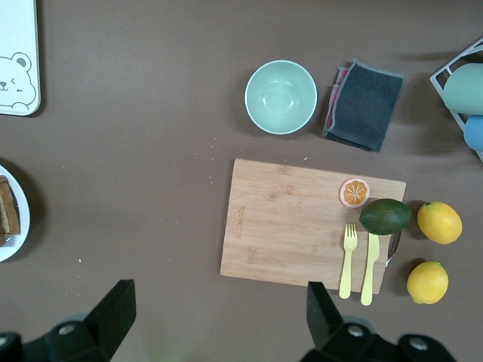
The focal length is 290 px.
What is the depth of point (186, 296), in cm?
61.5
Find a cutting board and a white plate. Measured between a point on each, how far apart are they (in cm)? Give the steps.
Cutting board: pixel (287, 218), depth ≈ 56.6 cm
White plate: pixel (13, 244), depth ≈ 56.8 cm
Difference in the image plane ≈ 53.9 cm
Depth difference = 56.8 − 56.6 = 0.2 cm
Total distance = √(difference in the image plane² + depth difference²) = √(53.9² + 0.2²) = 53.9 cm
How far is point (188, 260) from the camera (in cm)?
59.9
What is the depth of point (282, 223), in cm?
56.8
